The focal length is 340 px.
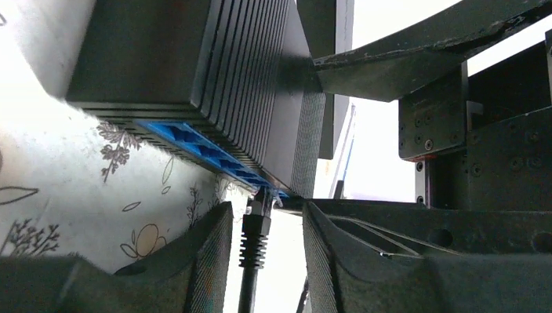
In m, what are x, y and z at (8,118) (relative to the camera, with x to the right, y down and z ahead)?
(-0.047, -0.007, 0.059)

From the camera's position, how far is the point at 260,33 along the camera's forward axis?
0.308 ft

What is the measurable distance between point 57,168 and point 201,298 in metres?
0.042

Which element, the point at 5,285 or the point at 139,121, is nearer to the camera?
the point at 5,285

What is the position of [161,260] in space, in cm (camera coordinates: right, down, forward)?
(-2.7, 2.5, 7.9)

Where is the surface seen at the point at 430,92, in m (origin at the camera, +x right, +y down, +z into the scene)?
(0.085, -0.035, 0.186)

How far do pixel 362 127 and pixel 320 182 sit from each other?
1.278 ft

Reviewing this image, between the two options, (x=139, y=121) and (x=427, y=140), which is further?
(x=427, y=140)

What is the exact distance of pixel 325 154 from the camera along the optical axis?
0.943 feet

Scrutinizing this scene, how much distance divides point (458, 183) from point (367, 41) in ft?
1.622

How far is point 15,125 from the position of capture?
6.0 centimetres

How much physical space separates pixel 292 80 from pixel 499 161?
0.094 metres

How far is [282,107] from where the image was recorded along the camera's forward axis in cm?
12.1

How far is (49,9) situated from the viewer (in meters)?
0.064

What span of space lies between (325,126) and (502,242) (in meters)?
0.167

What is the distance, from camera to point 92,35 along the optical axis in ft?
0.230

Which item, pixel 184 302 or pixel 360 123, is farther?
pixel 360 123

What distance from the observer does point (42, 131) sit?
0.065 meters

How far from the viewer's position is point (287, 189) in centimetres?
14.0

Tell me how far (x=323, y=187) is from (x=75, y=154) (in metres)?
0.368

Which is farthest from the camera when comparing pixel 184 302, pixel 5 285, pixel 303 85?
pixel 303 85

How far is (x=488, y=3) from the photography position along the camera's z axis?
5.44 inches

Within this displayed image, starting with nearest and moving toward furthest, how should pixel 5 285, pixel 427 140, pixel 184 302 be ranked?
pixel 5 285
pixel 184 302
pixel 427 140
